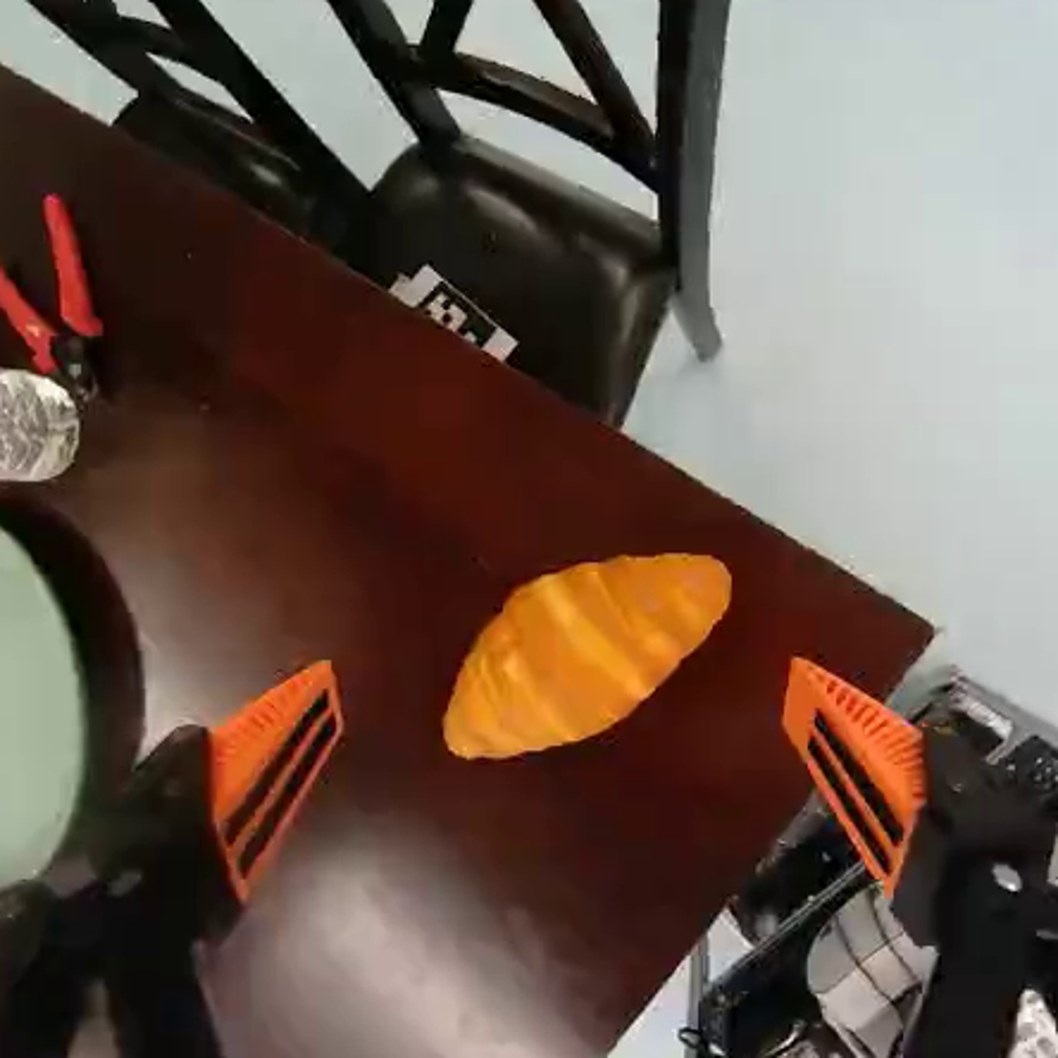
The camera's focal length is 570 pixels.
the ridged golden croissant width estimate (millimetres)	63
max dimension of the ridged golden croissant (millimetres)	120
